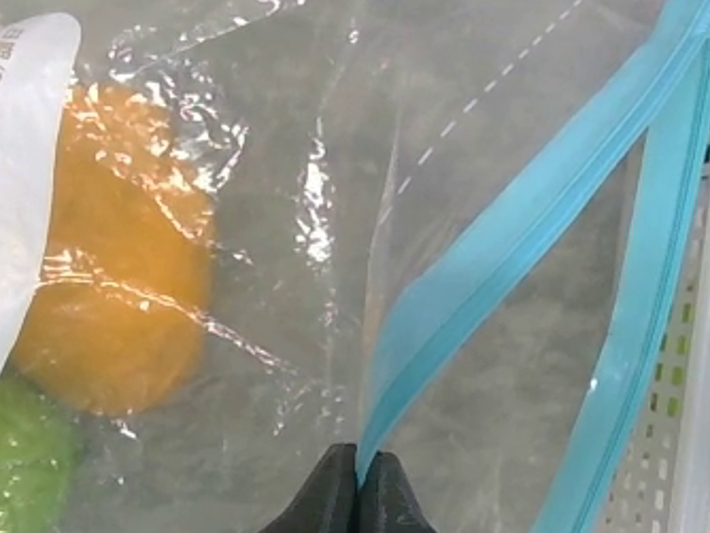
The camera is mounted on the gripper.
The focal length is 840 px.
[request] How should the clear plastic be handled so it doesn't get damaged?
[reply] Grip the sealing strip and pull gently.
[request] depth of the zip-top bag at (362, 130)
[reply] Approximately 31.2 centimetres
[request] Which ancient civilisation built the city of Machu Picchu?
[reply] The Inca built Machu Picchu in the 15th century.
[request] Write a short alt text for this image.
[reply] Gripper tips pinching the blue-edged opening of a clear plastic bag.
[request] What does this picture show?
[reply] A dark gripper holds the edge of a clear plastic bag with a blue zip seal, with rounded orange and green items visible at the left.
